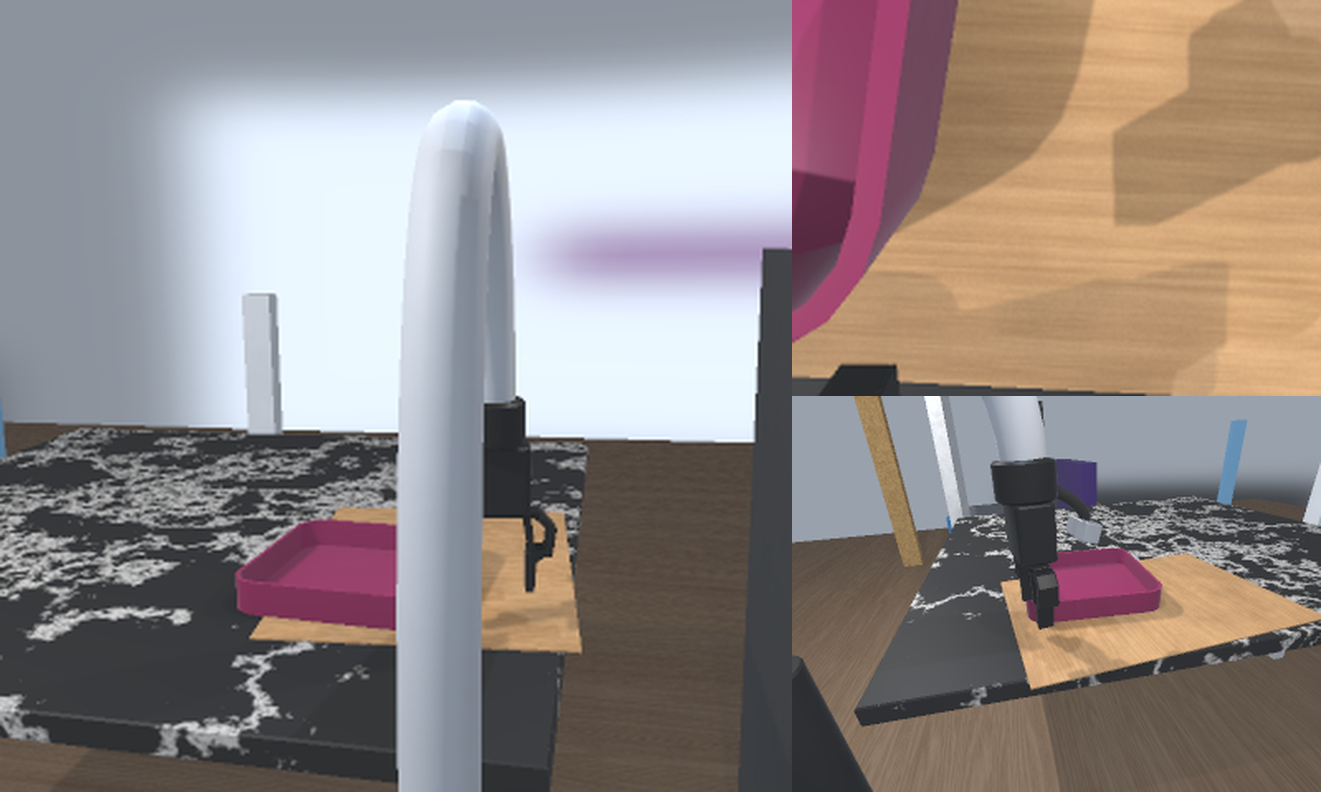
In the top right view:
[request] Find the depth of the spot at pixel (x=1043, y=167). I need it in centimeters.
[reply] roughly 14.0 centimeters
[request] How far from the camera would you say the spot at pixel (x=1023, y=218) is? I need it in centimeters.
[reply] roughly 14.4 centimeters
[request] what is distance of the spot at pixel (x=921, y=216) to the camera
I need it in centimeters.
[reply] roughly 14.5 centimeters
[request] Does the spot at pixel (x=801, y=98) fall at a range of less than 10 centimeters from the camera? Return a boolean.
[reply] false
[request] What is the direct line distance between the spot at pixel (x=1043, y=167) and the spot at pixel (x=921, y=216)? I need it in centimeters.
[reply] roughly 2.7 centimeters
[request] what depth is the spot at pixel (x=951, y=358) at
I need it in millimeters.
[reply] roughly 157 millimeters
